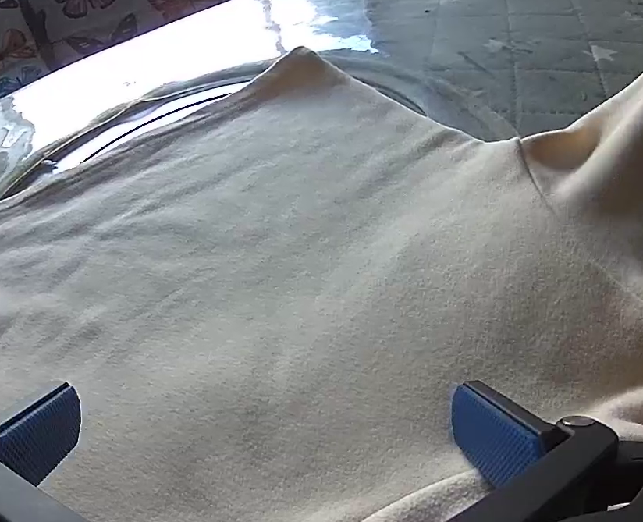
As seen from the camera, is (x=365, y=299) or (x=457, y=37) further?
(x=457, y=37)

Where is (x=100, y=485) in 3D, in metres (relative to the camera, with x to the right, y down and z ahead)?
(-0.067, 0.070, 0.159)

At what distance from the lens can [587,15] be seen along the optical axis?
381mm

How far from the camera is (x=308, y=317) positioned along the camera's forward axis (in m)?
0.203

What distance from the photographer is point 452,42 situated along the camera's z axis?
1.226ft

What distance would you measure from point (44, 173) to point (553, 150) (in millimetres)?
305

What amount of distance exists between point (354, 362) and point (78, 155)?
0.263 meters

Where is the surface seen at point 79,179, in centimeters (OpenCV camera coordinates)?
(-14.4, -4.8, 32.1)

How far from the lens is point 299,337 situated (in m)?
0.196

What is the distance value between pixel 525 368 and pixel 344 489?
0.209 feet

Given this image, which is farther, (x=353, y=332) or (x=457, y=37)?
(x=457, y=37)

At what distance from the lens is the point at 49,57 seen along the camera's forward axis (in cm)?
152.9

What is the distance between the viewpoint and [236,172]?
0.963 ft

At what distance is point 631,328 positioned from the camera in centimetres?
15.5

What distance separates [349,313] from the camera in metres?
0.199

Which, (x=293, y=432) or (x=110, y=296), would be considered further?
(x=110, y=296)

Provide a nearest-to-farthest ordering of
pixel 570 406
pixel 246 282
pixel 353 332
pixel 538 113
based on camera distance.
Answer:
pixel 570 406, pixel 353 332, pixel 246 282, pixel 538 113

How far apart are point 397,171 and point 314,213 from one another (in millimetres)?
45

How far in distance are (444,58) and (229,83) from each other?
0.152m

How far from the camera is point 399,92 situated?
1.082 feet

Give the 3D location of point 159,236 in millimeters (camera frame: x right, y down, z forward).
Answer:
(-75, -11, 262)

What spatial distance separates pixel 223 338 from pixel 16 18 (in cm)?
170.4

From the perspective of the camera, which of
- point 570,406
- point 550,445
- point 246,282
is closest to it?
point 550,445
